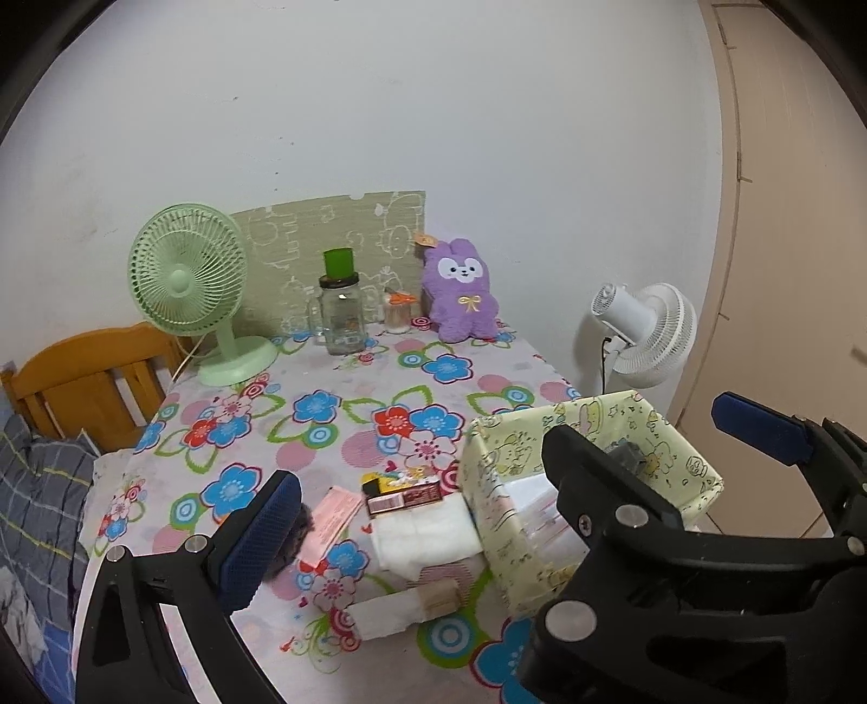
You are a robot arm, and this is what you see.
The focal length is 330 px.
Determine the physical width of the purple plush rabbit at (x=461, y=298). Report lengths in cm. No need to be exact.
Close to 13cm.

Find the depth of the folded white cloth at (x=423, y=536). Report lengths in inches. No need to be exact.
Close to 10in.

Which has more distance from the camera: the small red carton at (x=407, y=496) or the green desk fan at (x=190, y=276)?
The green desk fan is further.

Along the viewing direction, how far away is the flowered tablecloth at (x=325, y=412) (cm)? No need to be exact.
That's 45cm.

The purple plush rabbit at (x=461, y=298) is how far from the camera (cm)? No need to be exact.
61cm or so.

